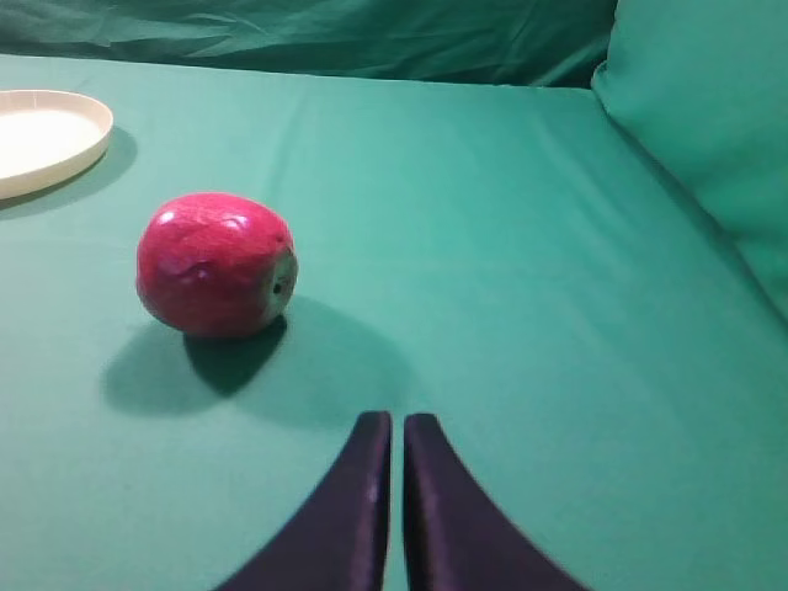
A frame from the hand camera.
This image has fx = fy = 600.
<question>How wide does the apple measure? I need it in cm. Round it. Just the number.</question>
<answer>8</answer>
